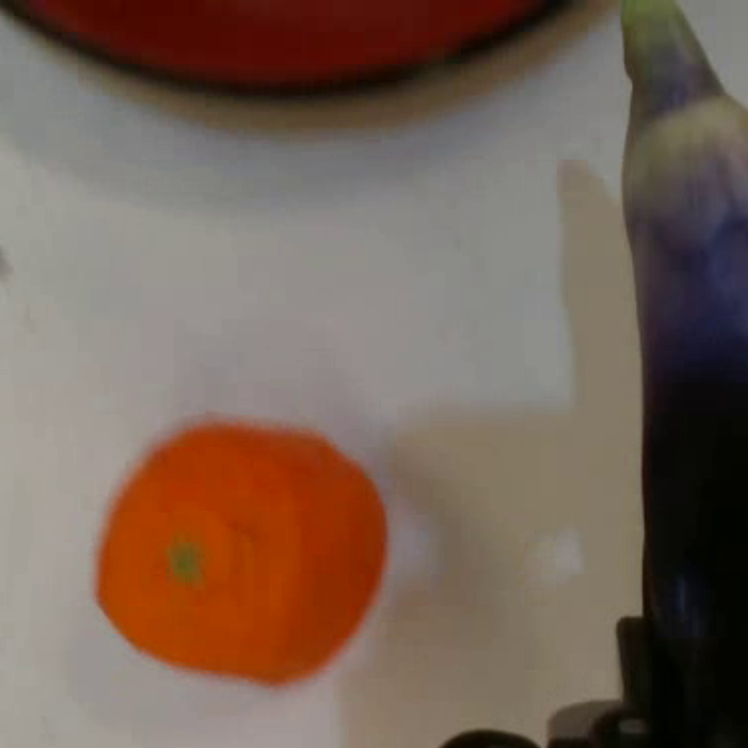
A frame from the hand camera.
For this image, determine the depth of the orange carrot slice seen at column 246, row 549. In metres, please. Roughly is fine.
Its depth is about 0.26 metres.
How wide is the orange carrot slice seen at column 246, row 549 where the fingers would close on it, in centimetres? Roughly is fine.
Something like 7 centimetres.
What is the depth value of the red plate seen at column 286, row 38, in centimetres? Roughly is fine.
About 29 centimetres from the camera.
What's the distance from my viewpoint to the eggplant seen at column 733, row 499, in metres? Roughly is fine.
It's about 0.15 metres away.
